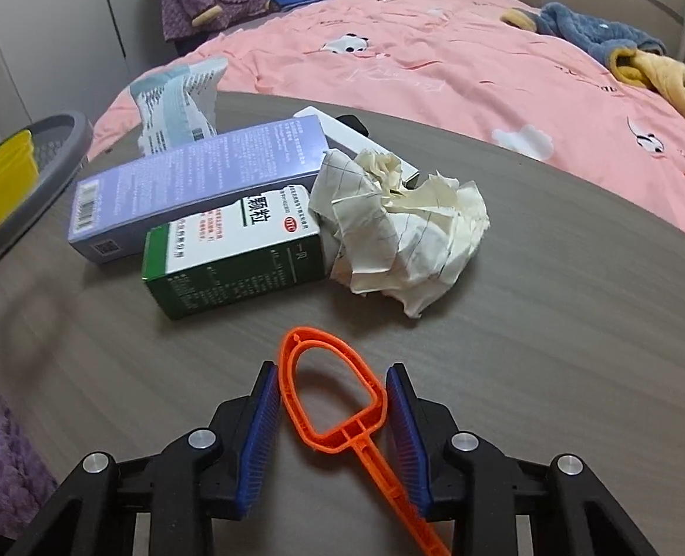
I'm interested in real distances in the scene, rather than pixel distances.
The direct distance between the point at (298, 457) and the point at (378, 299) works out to 76 mm.
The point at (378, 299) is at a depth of 161 mm.
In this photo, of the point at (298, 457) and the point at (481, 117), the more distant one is the point at (481, 117).
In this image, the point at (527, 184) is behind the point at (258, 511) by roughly 99 mm.
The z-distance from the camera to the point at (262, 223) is 151 mm.
